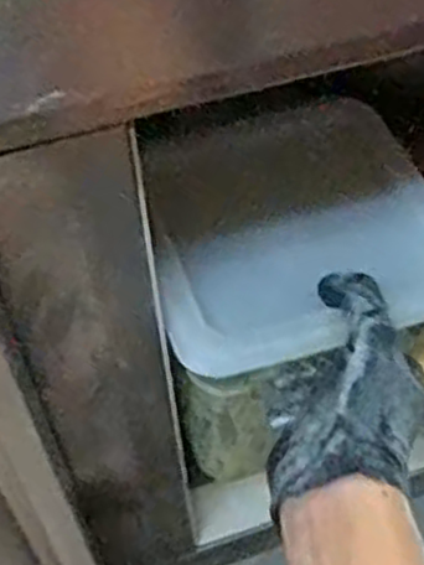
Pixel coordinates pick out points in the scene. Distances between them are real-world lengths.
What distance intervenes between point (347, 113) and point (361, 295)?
165mm

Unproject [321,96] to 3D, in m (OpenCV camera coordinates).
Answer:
(0.072, -0.123, 0.587)

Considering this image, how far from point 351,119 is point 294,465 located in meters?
0.254

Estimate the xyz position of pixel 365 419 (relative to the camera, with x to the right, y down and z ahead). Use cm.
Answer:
(7.4, 6.6, 43.9)

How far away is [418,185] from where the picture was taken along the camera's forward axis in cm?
55.6

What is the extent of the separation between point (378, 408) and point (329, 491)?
4.7cm

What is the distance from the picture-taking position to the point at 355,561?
41.2cm

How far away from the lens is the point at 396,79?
1.919 ft

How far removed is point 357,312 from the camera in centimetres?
48.0

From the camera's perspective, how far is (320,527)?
42.4cm

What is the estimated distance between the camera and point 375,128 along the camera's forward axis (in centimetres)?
60.2

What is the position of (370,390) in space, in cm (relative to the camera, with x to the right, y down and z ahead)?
(7.8, 5.3, 44.5)

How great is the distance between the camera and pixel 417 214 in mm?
539

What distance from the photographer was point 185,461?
624mm

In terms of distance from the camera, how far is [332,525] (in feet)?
1.382
